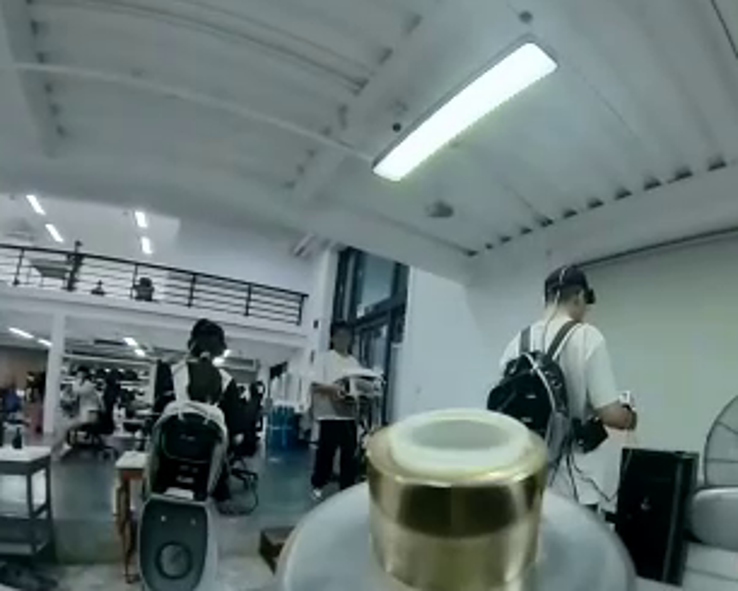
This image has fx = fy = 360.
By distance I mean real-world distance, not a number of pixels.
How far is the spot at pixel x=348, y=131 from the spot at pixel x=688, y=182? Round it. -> 223cm
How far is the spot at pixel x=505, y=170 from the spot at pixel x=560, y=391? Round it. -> 185cm
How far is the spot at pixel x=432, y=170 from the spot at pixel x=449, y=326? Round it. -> 187cm
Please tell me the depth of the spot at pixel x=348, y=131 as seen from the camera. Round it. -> 225cm
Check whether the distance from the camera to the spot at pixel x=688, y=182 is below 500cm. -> yes
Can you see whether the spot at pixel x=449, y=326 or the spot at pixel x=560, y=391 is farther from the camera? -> the spot at pixel x=449, y=326
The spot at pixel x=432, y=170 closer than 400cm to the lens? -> yes
